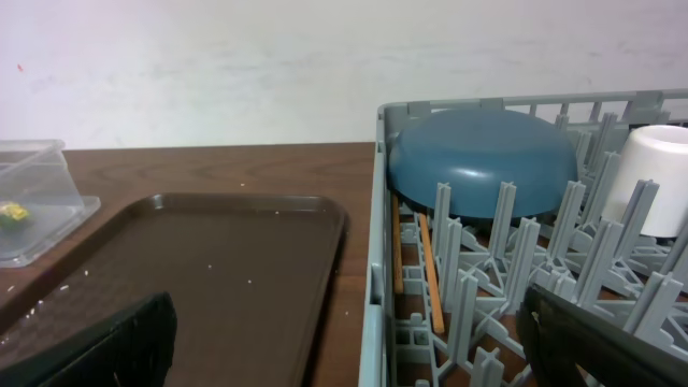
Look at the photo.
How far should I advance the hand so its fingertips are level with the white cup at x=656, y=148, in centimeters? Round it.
roughly 21 cm
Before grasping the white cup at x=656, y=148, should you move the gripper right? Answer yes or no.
yes
